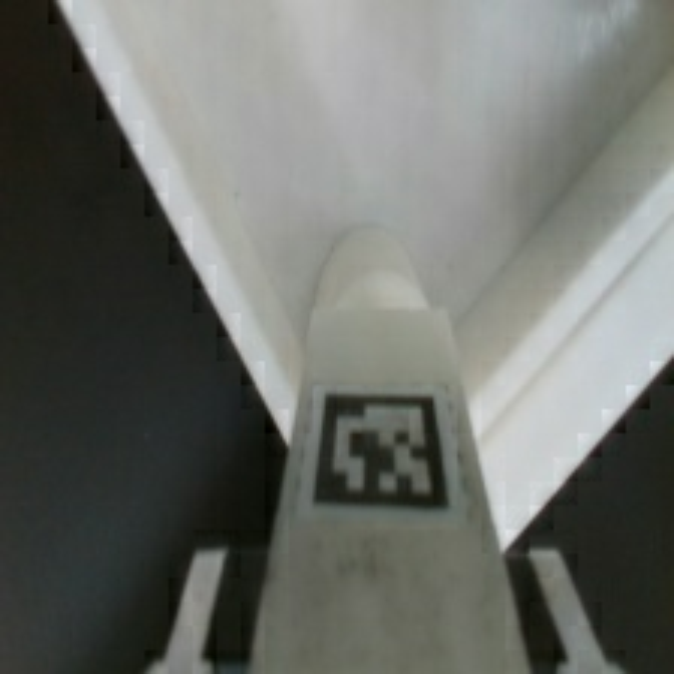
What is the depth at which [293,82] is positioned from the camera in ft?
0.429

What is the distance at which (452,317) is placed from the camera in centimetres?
15.0

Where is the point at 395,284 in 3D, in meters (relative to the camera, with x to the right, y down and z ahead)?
(0.014, -0.007, 0.119)

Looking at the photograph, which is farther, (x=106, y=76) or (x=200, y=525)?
(x=200, y=525)

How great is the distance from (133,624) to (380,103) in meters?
0.129

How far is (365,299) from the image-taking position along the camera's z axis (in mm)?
117

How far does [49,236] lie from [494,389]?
0.126 metres

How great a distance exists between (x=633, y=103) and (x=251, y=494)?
13.6 centimetres

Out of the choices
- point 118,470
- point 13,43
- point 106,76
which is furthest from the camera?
point 118,470

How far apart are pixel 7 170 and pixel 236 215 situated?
0.204 ft

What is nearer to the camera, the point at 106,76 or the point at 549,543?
the point at 106,76

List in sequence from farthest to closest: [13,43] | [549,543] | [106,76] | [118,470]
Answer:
[549,543], [118,470], [13,43], [106,76]

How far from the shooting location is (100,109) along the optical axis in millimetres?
129

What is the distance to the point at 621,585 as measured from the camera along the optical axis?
18.2 centimetres

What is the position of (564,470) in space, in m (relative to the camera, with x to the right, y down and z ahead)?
(0.062, 0.022, 0.134)

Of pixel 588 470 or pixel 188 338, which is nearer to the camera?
pixel 188 338

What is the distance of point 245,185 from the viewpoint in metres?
0.135

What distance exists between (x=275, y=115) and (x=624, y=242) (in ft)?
0.307

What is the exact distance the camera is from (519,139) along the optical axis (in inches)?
5.50

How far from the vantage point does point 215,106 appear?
13.0 cm

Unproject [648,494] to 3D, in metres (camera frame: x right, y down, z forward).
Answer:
(0.111, 0.033, 0.173)

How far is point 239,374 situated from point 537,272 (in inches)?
3.56

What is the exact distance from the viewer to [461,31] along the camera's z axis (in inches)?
5.19
